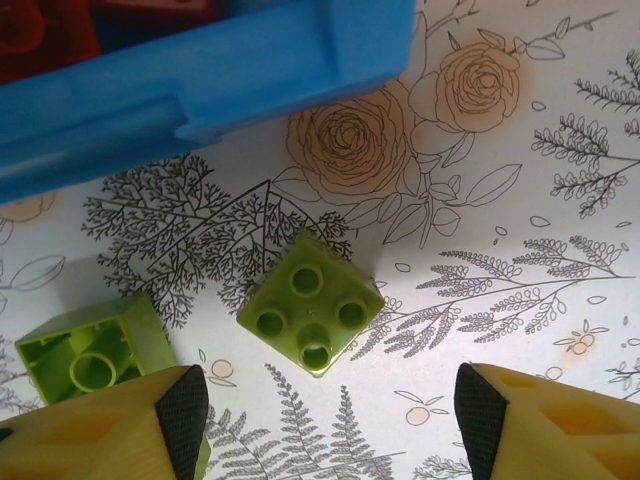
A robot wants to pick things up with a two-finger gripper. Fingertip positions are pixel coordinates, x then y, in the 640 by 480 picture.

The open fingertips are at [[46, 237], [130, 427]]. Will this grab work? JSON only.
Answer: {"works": true}

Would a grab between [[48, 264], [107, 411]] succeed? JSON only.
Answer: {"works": true}

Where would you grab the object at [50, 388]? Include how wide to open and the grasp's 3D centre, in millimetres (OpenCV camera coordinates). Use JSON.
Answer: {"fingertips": [[86, 269], [137, 391]], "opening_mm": 45, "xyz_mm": [-69, 30, 126]}

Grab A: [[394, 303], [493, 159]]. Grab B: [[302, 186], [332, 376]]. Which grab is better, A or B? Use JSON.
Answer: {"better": "B", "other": "finger_hits_object"}

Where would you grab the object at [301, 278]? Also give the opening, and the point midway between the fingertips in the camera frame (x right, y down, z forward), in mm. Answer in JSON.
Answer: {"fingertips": [[243, 241], [372, 342]], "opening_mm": 54, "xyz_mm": [-4, 17, 125]}

